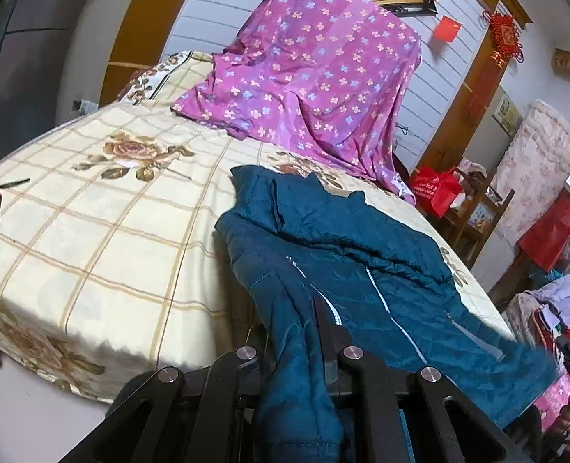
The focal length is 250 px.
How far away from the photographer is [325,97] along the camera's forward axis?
45.28 inches

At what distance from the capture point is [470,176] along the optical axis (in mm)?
1270

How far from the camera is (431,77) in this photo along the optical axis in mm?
1222

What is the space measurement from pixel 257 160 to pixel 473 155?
1.793m

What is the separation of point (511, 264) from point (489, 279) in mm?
229

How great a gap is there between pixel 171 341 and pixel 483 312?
2.578 ft

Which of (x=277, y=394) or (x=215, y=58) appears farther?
(x=215, y=58)

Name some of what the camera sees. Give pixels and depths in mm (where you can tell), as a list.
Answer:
- purple flowered sheet [320,79]: 1119 mm
- bed [94,231]: 271 mm
- blue padded jacket [341,255]

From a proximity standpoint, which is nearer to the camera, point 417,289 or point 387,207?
point 417,289

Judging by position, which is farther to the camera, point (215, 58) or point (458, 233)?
point (458, 233)

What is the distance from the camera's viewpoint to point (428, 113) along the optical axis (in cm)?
136.3

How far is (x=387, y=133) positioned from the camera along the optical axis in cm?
123.5

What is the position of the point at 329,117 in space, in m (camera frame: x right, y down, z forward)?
(0.224, -0.591, 1.205)

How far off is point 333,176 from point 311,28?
0.800 m

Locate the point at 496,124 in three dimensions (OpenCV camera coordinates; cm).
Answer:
(170.9, -91.8, 139.0)

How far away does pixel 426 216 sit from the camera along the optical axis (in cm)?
141.3

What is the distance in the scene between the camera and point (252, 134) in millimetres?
935

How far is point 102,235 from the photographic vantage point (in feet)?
0.898
